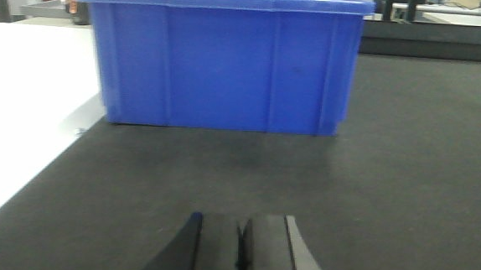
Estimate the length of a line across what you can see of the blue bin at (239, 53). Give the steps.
Physical size ≈ 31.2 cm
Edges: (96, 45), (354, 60)
Size in pixels = sqrt((354 - 96)^2 + (60 - 45)^2) = 258 px
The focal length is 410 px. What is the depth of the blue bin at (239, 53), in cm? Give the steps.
Distance from the camera = focal length * physical size / size in pixels = 410 * 31.2 / 258 = 49.6 cm
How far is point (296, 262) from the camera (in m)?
0.098
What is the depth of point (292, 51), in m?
0.492
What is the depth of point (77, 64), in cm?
88.7
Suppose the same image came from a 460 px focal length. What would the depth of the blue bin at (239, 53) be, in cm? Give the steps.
Distance from the camera = focal length * physical size / size in pixels = 460 * 31.2 / 258 = 55.6 cm
